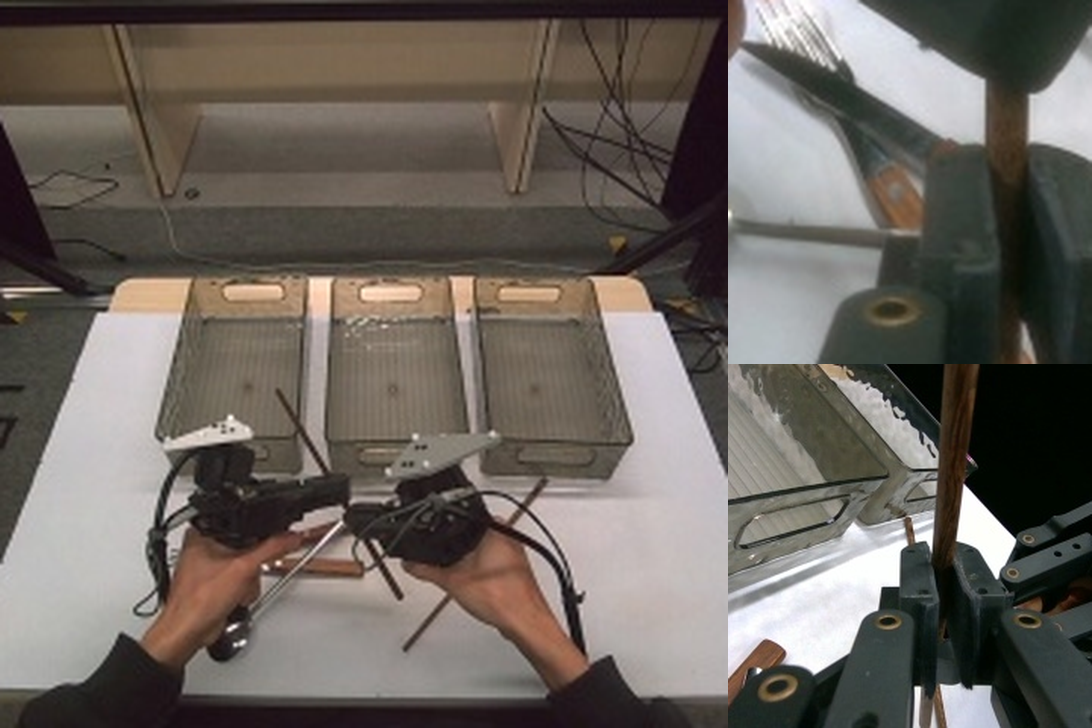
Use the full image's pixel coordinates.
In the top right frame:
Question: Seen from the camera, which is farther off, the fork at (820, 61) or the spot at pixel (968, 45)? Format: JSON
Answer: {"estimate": "fork at (820, 61)"}

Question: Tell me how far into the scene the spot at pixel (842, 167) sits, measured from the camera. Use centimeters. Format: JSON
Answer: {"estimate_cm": 25.2}

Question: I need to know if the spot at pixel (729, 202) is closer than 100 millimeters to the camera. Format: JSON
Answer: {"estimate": false}

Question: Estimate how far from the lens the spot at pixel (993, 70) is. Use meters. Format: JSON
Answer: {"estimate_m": 0.091}

